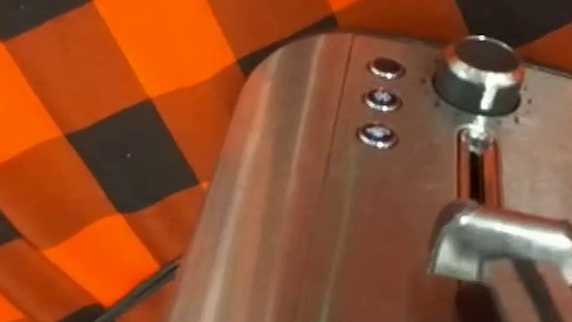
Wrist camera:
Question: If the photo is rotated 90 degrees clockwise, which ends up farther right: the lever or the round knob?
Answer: the round knob

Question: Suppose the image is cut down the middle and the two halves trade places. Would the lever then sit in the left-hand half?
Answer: yes

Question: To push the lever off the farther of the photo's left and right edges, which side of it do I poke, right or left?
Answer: right

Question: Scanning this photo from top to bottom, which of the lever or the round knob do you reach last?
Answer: the lever

